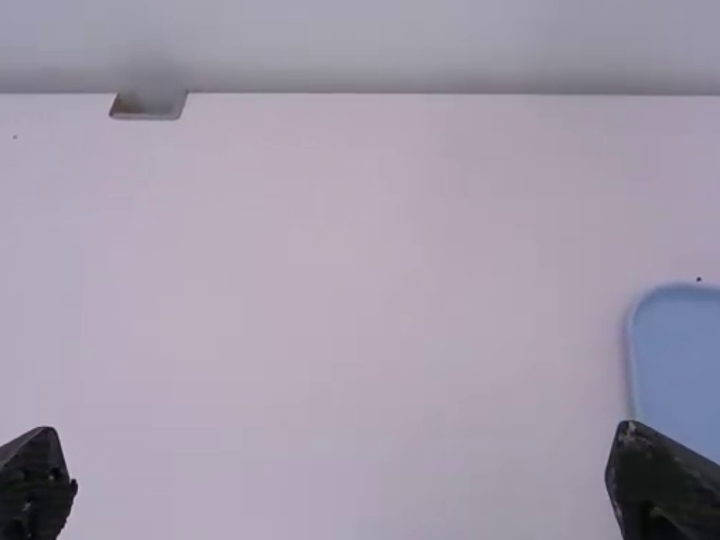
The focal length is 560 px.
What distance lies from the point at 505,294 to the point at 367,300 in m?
0.088

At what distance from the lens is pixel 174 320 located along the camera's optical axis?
36.2 cm

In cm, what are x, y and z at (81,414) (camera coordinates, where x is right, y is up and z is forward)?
(-17.1, -8.9, 33.4)

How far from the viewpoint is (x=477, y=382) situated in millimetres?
332

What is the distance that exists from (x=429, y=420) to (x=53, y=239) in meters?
0.299

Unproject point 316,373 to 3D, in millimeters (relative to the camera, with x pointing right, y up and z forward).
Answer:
(-27, -63, 340)

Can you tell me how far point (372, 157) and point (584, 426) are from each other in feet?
0.762

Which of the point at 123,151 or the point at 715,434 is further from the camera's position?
the point at 123,151

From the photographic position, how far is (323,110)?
0.449m

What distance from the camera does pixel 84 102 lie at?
18.58 inches

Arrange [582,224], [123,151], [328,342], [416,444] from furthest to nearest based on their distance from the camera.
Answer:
[123,151], [582,224], [328,342], [416,444]

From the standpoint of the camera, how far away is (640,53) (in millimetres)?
426

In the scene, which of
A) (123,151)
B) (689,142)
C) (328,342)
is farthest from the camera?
(123,151)

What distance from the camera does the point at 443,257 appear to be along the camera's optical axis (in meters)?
0.374

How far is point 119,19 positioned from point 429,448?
40.0cm

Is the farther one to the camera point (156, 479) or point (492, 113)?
point (492, 113)

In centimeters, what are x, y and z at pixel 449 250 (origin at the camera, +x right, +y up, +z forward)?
(6.0, 1.3, 37.7)

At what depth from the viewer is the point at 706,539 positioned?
7.3 centimetres

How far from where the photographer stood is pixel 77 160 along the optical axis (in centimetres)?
43.7

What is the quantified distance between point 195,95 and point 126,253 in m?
0.161

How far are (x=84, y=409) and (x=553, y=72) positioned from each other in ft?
1.389

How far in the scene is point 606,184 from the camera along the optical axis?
1.300 feet
